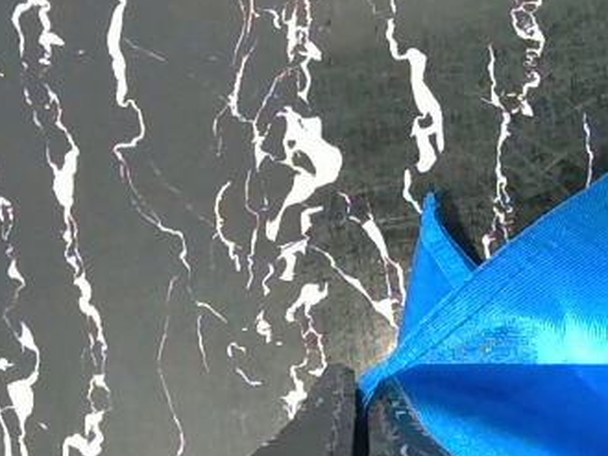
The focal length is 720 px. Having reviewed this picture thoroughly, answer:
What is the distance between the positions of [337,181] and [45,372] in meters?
0.173

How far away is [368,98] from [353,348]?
0.108m

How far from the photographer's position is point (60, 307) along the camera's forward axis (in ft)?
1.184

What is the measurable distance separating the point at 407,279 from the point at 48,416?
19.1cm

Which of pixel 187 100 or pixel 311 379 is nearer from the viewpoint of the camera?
pixel 311 379

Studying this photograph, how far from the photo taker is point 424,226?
0.987 feet

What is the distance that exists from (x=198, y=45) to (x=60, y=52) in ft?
0.245

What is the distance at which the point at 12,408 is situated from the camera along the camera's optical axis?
0.366m

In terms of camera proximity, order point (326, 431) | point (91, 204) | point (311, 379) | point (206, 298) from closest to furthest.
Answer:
point (326, 431) → point (311, 379) → point (206, 298) → point (91, 204)

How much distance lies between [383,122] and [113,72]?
0.136 meters

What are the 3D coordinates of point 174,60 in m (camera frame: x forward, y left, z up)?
(0.350, 0.059, 0.077)

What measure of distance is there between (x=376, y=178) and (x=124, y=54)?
138 millimetres

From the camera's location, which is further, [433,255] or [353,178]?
[353,178]

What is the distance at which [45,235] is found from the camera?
0.367 m

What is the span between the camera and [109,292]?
1.155 ft

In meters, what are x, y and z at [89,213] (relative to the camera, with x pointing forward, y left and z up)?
(0.359, 0.102, 0.006)

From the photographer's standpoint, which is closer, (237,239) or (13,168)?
(237,239)

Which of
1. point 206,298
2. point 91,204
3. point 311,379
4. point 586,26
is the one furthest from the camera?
point 91,204

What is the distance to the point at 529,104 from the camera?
29.2 cm

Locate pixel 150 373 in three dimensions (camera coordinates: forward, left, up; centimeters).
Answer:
(34.1, 7.1, -6.9)

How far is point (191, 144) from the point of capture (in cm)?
34.3

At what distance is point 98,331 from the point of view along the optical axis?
352 millimetres

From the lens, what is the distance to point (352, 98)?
1.045ft
